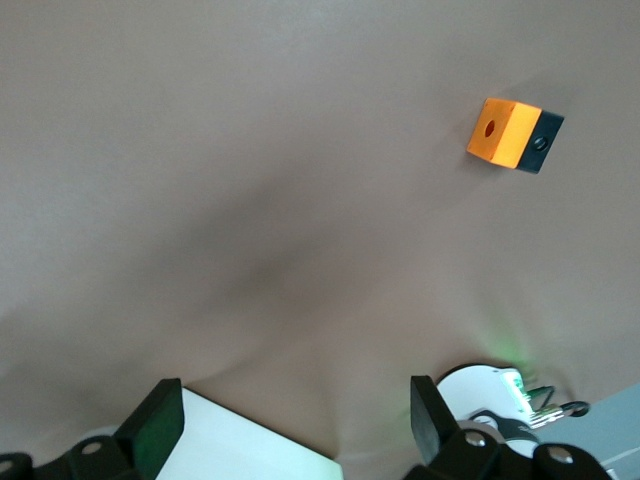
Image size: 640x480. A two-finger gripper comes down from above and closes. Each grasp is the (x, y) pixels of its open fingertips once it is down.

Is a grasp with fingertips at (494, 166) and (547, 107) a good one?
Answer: Yes

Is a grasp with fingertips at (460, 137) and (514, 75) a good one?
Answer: No

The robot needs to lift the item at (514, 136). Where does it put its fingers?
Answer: [[501, 168], [526, 99]]

